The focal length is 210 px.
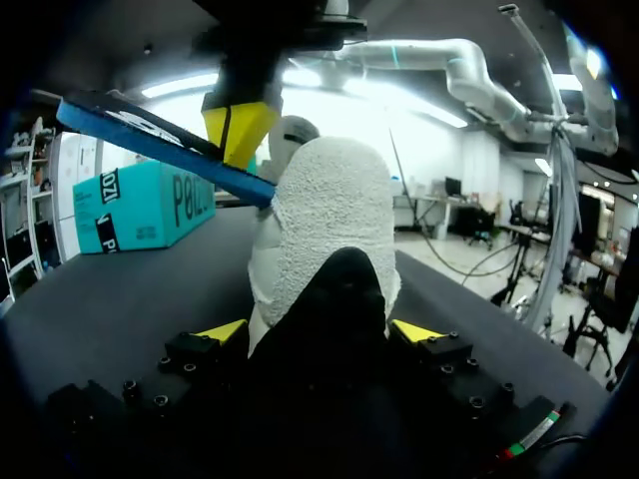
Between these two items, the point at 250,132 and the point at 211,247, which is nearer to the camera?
the point at 250,132

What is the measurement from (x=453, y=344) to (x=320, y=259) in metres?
0.063

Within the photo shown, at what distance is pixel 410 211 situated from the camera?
3693mm

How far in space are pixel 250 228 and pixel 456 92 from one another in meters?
0.644

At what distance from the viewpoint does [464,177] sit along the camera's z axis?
380.7 centimetres

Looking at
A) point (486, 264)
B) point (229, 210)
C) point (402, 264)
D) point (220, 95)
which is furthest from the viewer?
point (486, 264)

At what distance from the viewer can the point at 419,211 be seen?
364.1cm

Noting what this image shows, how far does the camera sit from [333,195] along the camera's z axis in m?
0.085

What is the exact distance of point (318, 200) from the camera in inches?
3.35

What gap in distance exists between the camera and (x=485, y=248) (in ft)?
9.594

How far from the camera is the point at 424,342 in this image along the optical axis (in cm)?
6.8

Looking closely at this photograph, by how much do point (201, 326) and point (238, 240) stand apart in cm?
24.6

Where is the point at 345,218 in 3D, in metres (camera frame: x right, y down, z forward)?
(0.010, -0.011, 0.085)

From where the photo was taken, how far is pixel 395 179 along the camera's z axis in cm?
310.2

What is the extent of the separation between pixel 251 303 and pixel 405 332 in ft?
0.443

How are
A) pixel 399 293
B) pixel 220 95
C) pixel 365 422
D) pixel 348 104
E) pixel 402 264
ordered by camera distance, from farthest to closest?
pixel 348 104 → pixel 402 264 → pixel 399 293 → pixel 220 95 → pixel 365 422

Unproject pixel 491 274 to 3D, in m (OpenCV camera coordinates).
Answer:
(2.121, 0.373, 1.958)

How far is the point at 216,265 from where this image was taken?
0.251 metres

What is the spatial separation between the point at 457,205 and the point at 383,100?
233.1 centimetres

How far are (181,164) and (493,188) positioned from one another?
4940 mm

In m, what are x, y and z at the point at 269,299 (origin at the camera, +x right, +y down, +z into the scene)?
(-0.022, 0.024, 0.087)

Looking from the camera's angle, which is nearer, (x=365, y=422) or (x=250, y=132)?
(x=365, y=422)

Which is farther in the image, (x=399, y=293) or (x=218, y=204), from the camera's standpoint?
(x=218, y=204)
